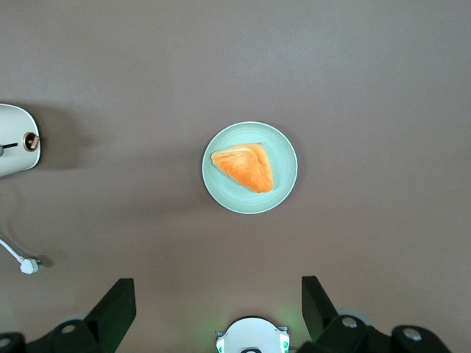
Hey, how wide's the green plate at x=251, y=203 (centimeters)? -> 19.7
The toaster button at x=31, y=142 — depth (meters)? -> 0.562
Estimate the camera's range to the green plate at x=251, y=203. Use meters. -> 0.616
